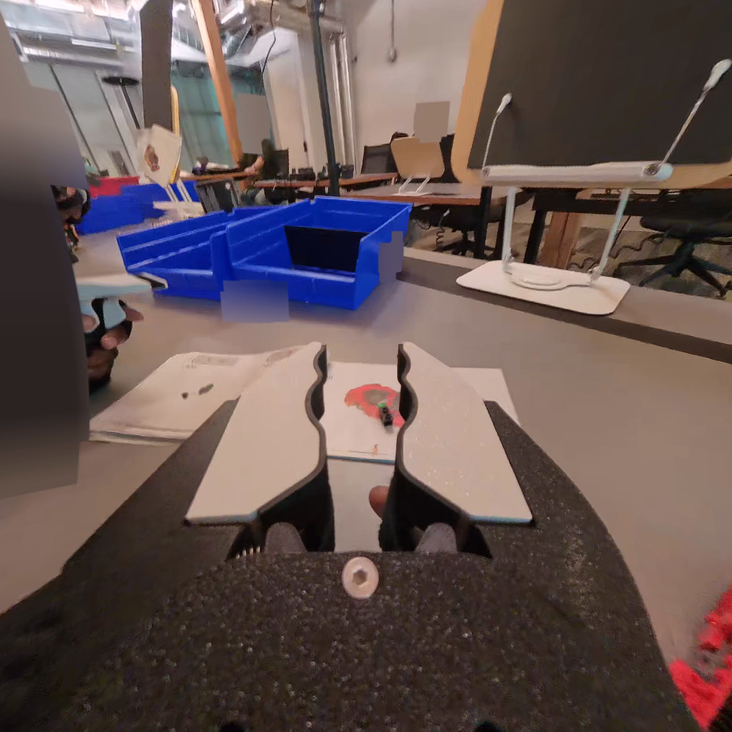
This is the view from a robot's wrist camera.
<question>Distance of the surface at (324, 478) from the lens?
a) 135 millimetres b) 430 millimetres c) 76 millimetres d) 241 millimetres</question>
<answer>c</answer>
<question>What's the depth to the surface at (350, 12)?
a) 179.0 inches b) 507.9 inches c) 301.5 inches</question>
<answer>a</answer>
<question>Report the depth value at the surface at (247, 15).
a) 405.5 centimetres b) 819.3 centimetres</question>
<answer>a</answer>
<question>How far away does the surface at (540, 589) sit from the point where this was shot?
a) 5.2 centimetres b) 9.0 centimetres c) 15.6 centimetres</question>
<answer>a</answer>
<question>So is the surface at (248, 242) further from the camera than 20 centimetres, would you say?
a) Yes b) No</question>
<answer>a</answer>
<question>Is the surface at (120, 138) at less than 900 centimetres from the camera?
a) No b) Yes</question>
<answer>b</answer>
